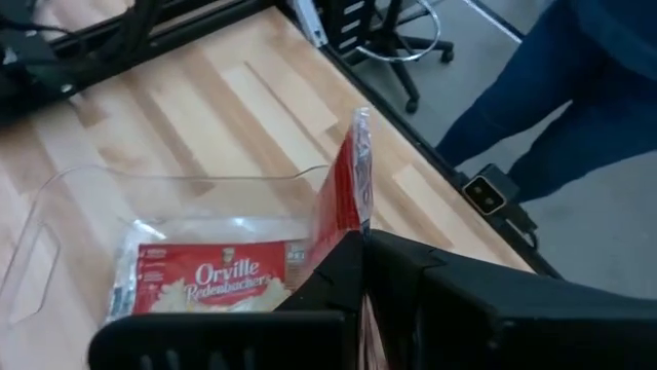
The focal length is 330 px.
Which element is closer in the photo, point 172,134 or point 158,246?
point 158,246

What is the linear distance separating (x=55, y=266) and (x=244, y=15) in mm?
450

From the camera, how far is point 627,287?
4.206 feet

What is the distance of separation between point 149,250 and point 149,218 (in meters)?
0.091

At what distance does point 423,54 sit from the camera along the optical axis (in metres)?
1.620

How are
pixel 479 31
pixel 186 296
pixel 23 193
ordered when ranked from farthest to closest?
pixel 479 31 → pixel 23 193 → pixel 186 296

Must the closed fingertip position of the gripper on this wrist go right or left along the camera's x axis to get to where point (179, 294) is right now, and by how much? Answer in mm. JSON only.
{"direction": "left", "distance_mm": 139}

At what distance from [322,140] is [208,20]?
275mm

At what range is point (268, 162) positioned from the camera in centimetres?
42.0

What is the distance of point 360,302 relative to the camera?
0.067 metres

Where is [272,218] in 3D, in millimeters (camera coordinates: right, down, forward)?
(-67, 34, 381)

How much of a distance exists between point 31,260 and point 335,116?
1.240ft

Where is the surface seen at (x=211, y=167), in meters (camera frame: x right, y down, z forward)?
(-0.148, -0.027, 0.411)

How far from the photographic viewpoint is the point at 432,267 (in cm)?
6.5

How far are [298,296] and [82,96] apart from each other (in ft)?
1.714

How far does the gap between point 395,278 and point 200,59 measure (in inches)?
20.58

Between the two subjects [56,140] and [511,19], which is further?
[511,19]

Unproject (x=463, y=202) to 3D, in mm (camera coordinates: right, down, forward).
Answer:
(166, 18, 417)

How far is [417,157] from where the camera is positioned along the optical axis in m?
0.445

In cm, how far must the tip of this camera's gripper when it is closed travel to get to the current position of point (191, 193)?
33.1

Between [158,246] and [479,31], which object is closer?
[158,246]

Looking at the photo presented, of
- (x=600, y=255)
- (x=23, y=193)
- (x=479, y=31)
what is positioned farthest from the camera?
(x=479, y=31)

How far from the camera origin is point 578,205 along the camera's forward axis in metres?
1.440

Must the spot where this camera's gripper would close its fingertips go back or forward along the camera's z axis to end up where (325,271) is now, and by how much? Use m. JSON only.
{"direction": "back", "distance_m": 0.034}

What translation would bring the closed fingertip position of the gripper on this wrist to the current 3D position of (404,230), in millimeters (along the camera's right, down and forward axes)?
(76, 30, 280)

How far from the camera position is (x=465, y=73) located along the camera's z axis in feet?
5.424

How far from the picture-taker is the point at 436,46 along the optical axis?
1.626 meters
